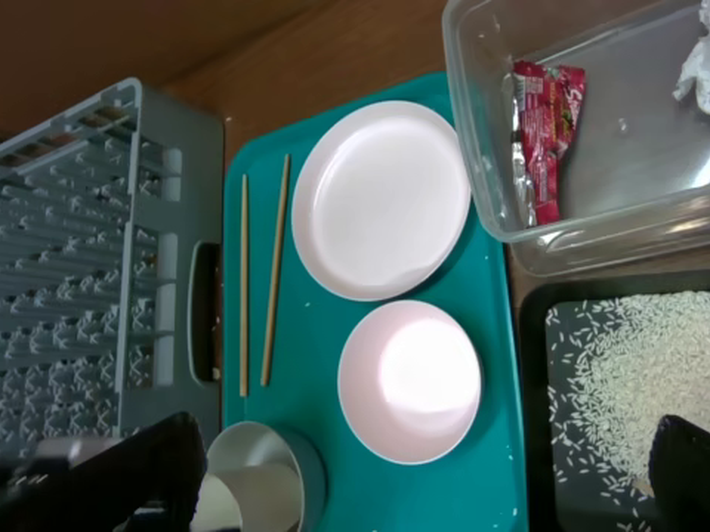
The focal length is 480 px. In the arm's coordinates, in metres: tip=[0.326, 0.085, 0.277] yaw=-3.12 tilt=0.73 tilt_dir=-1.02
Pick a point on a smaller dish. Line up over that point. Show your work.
Smaller dish: pixel (410, 371)
Going straight down, the gripper lands at: (589, 378)
Gap right in the image ~ -0.140 m
Gap up in the image ~ 0.003 m
Image right, in the arm's axes = (cos(yaw), sin(yaw)) = (cos(-3.12), sin(-3.12)) = (-1.000, -0.022)
Image up, in the arm's axes = (-sin(yaw), cos(yaw)) = (0.022, -1.000)
Move = gap right * image right + gap up * image up = -0.140 * (-1.000, -0.022) + 0.003 * (0.022, -1.000) = (0.140, 0.000) m
Goal = tip + move = (0.326, 0.085) + (0.140, 0.000) = (0.466, 0.085) m
Distance to move = sqrt(0.140**2 + 0.000**2) = 0.140 m
Lined up to begin with (within 0.02 m)? 0.140 >= 0.02, so no
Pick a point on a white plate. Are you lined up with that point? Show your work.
White plate: pixel (380, 191)
Going straight down, the gripper lands at: (589, 378)
Gap right in the image ~ -0.176 m
Gap up in the image ~ 0.167 m
Image right, in the arm's axes = (cos(yaw), sin(yaw)) = (cos(-3.12), sin(-3.12)) = (-1.000, -0.022)
Image up, in the arm's axes = (-sin(yaw), cos(yaw)) = (0.022, -1.000)
Move = gap right * image right + gap up * image up = -0.176 * (-1.000, -0.022) + 0.167 * (0.022, -1.000) = (0.180, -0.163) m
Goal = tip + move = (0.326, 0.085) + (0.180, -0.163) = (0.506, -0.078) m
Distance to move = sqrt(0.180**2 + (-0.163)**2) = 0.243 m
Lined up (within 0.02 m)? 0.243 >= 0.02, so no
